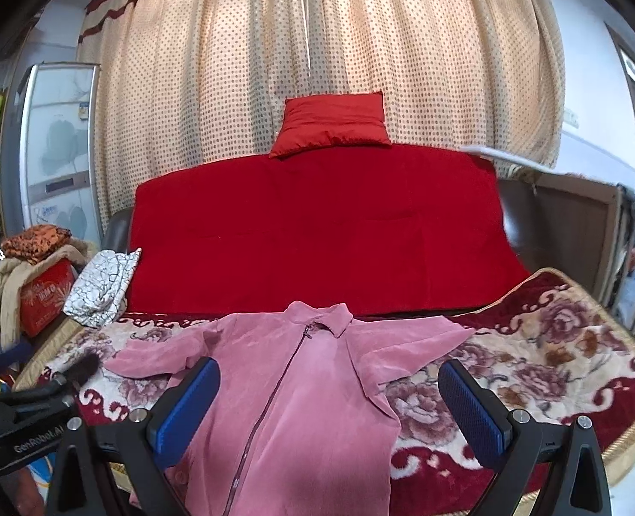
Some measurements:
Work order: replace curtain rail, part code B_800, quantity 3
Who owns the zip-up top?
Can't tell from the photo.
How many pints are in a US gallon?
Eight pints.
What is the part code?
The part code is B_800.
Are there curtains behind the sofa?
Yes, there are.
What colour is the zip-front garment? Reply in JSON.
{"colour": "pink"}
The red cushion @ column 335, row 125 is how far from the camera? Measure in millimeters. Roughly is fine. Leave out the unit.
871
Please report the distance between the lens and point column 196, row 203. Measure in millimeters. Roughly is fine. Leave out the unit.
883
